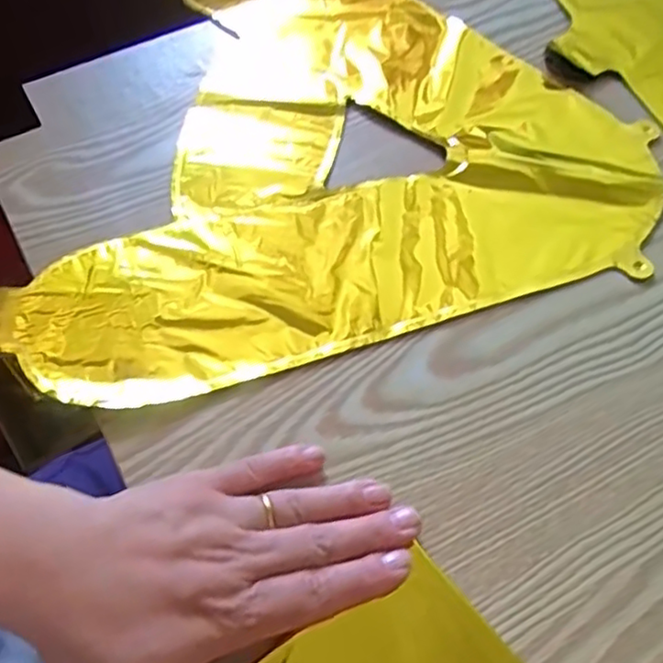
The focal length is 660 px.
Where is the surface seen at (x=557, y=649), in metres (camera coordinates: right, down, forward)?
(0.096, 0.136, 0.284)

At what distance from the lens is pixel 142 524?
0.26 m

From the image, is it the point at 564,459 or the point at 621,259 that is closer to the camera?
the point at 564,459

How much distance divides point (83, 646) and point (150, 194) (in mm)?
253

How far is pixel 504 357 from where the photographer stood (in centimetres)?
35.5

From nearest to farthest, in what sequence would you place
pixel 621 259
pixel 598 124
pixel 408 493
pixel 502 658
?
pixel 502 658
pixel 408 493
pixel 621 259
pixel 598 124

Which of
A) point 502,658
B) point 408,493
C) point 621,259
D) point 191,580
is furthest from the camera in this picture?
point 621,259

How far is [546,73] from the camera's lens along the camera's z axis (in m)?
0.47

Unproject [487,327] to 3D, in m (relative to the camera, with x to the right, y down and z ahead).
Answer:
(0.083, -0.002, 0.362)

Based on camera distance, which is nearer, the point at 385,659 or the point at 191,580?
the point at 191,580

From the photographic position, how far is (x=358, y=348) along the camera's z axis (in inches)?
13.73

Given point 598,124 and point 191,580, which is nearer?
point 191,580

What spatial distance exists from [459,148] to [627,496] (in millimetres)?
223

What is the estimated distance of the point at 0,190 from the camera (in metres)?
0.38

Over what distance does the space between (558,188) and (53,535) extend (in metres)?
0.34

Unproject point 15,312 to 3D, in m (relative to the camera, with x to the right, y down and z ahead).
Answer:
(-0.164, -0.010, 0.329)

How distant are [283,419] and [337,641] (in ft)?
0.34

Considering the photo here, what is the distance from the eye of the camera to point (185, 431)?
316 millimetres

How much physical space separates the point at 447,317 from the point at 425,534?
0.387ft

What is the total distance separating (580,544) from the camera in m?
0.31

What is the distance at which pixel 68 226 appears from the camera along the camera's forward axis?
0.37 m

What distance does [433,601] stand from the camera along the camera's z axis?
0.950ft

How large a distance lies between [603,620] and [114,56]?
0.44 metres
